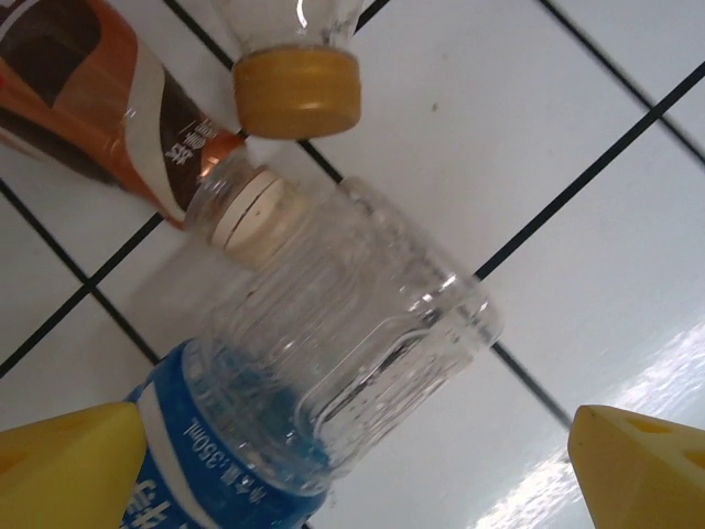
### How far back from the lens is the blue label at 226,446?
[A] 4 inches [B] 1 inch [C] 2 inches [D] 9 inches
[A]

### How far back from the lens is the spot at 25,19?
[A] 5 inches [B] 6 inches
[A]

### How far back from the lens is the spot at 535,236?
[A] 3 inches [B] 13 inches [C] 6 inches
[C]

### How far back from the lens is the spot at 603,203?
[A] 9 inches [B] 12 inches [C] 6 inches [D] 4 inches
[C]

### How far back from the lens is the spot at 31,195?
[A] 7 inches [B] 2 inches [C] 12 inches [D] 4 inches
[A]

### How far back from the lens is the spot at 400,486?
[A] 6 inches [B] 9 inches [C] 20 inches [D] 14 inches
[A]

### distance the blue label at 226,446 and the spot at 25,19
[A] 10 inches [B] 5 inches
[B]

